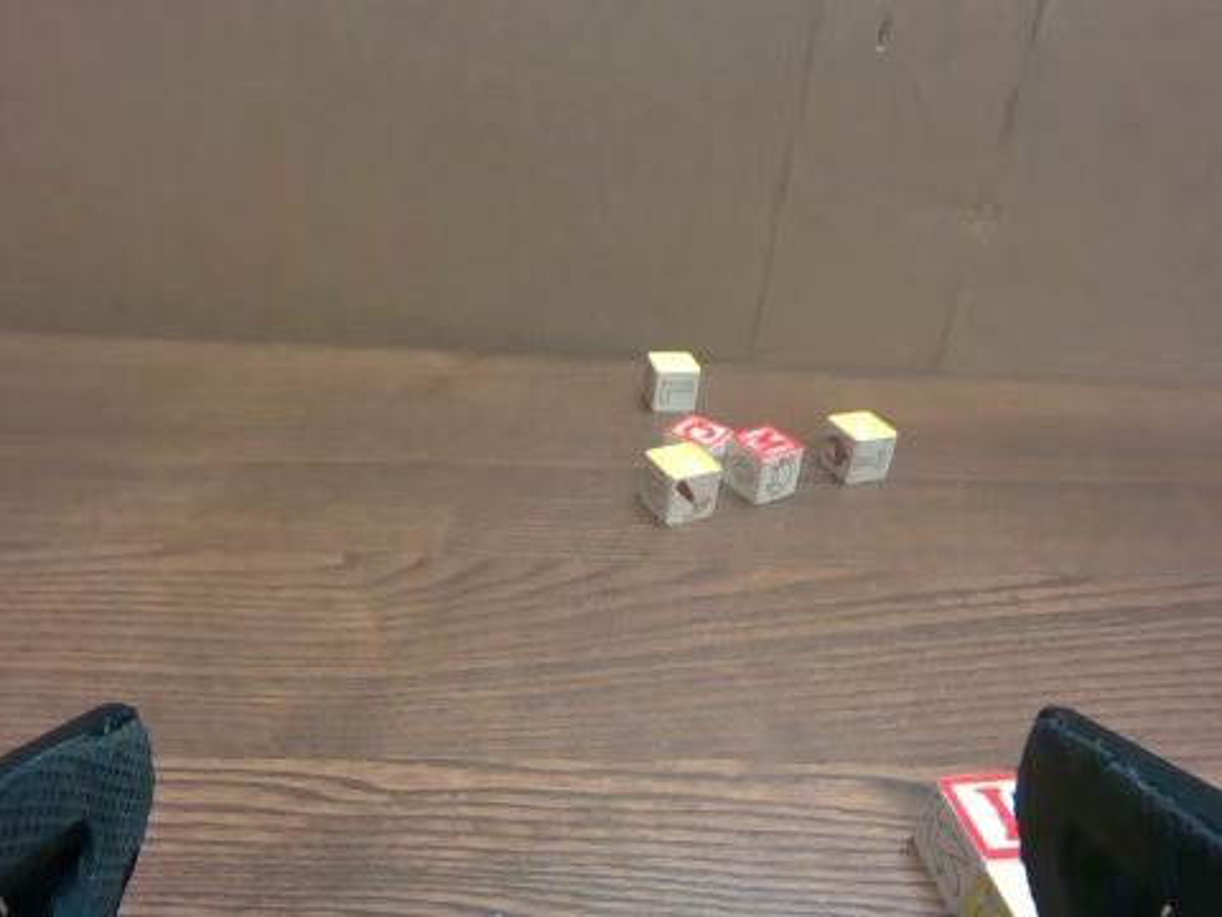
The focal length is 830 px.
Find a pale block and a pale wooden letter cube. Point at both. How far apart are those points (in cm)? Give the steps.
Pale block: pixel (686, 472), depth ≈ 42.5 cm
Pale wooden letter cube: pixel (765, 449), depth ≈ 45.1 cm
Offset in the image plane ≈ 4.8 cm
Depth offset = 45.1 - 42.5 = 2.6 cm
Total distance = sqrt(offset in the image plane^2 + depth offset^2) = sqrt(4.8^2 + 2.6^2) = 5.5 cm
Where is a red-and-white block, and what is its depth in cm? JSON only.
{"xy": [968, 844], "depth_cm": 24.7}
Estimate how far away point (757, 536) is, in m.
0.433
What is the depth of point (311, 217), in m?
0.582
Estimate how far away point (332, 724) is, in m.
0.308
